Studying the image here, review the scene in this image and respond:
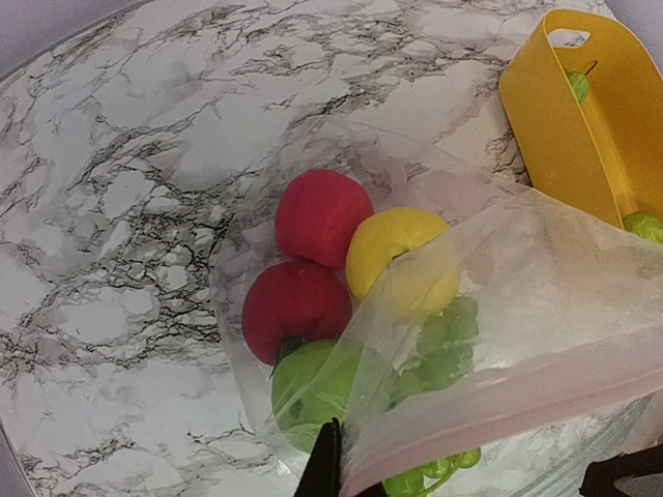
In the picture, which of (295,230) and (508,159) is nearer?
(295,230)

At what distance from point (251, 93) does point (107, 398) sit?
328mm

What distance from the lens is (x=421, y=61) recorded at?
0.34 meters

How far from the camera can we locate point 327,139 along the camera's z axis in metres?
0.32

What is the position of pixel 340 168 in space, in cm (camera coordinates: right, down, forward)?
(0.2, -8.0, 31.4)

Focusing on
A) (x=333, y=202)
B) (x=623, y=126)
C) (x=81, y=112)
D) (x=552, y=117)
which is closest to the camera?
(x=333, y=202)

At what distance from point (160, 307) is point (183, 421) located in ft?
0.36

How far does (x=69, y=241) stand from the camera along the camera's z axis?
275mm

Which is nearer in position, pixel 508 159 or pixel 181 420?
pixel 181 420

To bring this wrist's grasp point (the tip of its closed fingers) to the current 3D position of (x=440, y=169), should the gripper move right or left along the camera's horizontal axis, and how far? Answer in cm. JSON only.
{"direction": "right", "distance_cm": 10.0}

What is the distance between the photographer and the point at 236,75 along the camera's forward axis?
31.0 cm

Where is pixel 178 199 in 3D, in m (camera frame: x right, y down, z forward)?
(-0.145, -0.051, 0.293)

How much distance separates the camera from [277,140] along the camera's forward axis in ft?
1.01

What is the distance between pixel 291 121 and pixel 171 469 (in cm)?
35.6

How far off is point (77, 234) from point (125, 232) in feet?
0.19

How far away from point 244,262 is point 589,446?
1.554ft

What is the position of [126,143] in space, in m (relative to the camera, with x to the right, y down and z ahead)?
(-0.208, -0.111, 0.290)

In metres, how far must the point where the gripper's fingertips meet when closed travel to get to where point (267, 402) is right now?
0.22

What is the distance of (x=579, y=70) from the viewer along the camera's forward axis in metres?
0.34

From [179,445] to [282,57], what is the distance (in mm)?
395

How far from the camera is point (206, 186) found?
11.70 inches

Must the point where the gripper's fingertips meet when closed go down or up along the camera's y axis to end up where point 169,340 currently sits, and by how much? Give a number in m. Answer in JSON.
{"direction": "down", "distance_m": 0.022}

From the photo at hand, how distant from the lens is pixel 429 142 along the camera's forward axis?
0.33 meters

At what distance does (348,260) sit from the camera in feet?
0.71

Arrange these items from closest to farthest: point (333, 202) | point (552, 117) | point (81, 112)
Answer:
point (333, 202) < point (552, 117) < point (81, 112)

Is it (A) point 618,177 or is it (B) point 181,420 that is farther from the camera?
(A) point 618,177

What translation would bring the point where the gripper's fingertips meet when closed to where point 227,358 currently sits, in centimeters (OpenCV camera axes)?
(-9.8, 3.7, 19.4)
